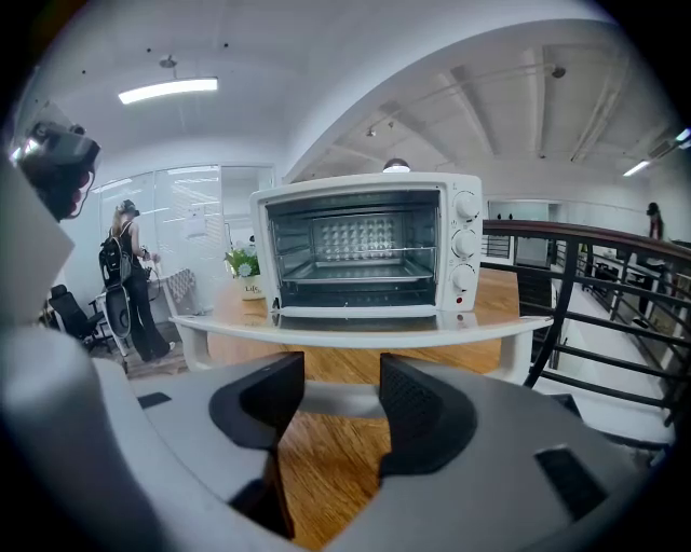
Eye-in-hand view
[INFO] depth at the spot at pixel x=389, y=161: 270.7 cm
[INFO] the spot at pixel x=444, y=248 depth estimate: 25.8 cm
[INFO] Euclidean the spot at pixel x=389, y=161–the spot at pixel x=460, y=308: 335.6 cm
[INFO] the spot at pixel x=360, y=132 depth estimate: 304.8 cm
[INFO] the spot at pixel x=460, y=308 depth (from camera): 27.8 cm
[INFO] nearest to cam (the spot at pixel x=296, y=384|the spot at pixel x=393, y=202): the spot at pixel x=296, y=384
